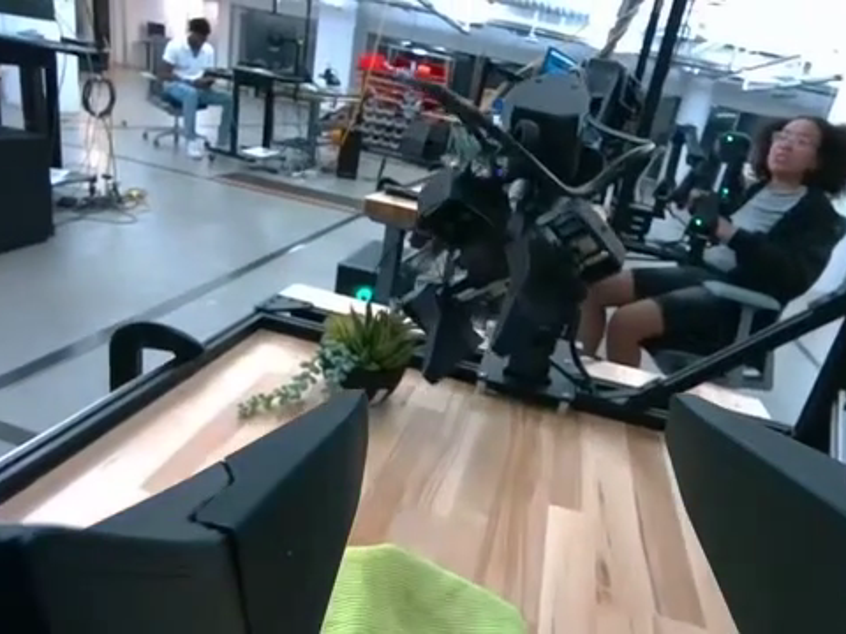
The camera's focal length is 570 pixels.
the yellow towel at x=397, y=596 left/right from fingers: Left: 2 inches
tool tip to the yellow towel at x=397, y=596 along axis: 6 inches
